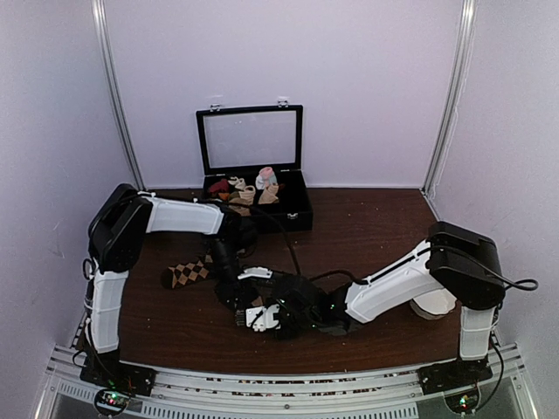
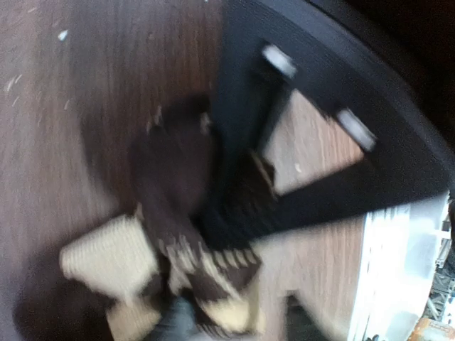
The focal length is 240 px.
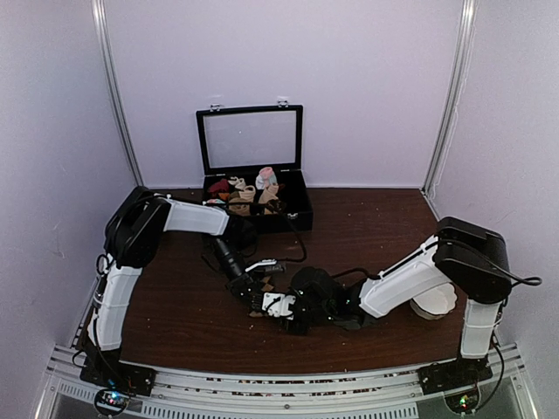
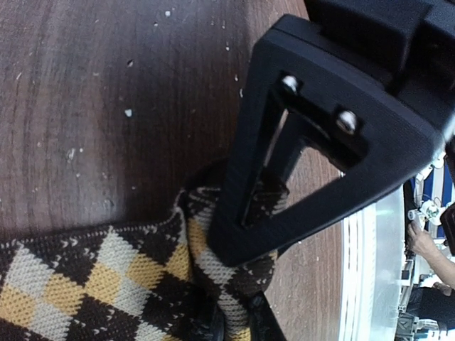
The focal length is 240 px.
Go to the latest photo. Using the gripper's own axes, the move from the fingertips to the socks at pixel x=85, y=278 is 4.7 cm left, 3.3 cm up and 2.1 cm back.
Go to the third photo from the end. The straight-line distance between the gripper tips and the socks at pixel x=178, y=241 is 3.9 cm.
